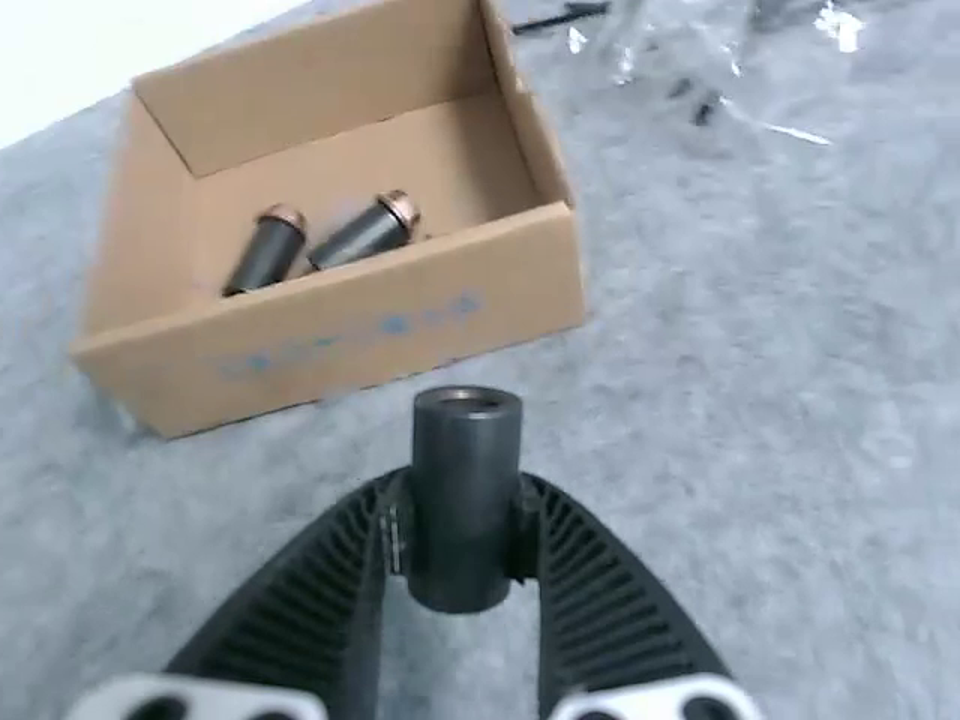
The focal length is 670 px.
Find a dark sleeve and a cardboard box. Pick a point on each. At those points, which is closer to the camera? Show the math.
Dark sleeve: at (461, 488), depth ≈ 10.7 cm
Cardboard box: at (345, 339), depth ≈ 20.8 cm
Comparison: 10.7 < 20.8
Closer to the camera: dark sleeve
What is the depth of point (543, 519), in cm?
10.7
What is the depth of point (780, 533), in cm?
17.3
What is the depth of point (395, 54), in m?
0.292
